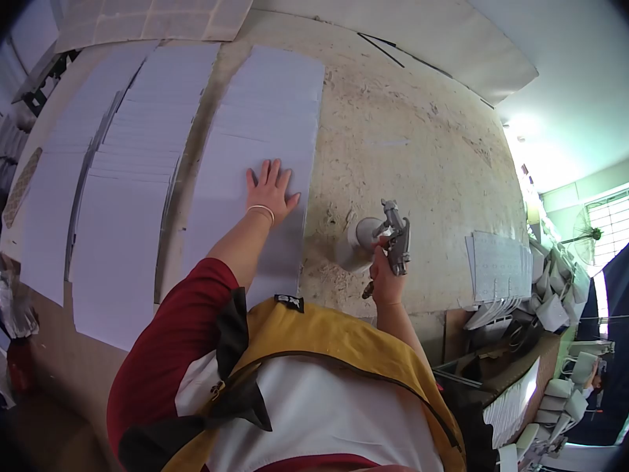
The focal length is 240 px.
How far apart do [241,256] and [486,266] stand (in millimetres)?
862

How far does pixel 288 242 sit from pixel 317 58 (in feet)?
2.295

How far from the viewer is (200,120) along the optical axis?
555mm

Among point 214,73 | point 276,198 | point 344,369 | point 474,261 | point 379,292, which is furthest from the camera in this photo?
point 474,261

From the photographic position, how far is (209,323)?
201 millimetres

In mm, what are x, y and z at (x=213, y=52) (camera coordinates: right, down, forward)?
(-341, -606, 580)

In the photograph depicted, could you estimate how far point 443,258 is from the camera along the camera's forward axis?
0.711 m

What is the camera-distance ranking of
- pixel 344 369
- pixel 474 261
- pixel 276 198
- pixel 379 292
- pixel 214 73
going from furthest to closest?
pixel 474 261
pixel 214 73
pixel 276 198
pixel 379 292
pixel 344 369

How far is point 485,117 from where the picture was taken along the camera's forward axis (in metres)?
1.007

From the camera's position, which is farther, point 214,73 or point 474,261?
point 474,261

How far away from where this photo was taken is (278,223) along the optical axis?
20.22 inches

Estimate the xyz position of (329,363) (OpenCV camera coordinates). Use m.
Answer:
(0.015, 0.132, 0.226)

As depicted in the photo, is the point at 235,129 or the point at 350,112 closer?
the point at 235,129

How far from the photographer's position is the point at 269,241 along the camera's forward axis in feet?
1.648

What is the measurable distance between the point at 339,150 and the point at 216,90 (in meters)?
0.419

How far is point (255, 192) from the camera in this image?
0.521 m

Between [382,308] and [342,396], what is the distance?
24.5cm

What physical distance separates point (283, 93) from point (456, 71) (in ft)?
3.504

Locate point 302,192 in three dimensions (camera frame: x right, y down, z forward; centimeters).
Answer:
(-2.9, -10.4, 57.4)

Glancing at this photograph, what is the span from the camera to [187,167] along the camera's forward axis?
0.532 m

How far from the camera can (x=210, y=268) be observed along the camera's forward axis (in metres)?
0.297

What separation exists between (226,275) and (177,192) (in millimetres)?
337

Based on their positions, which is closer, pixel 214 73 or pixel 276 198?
pixel 276 198
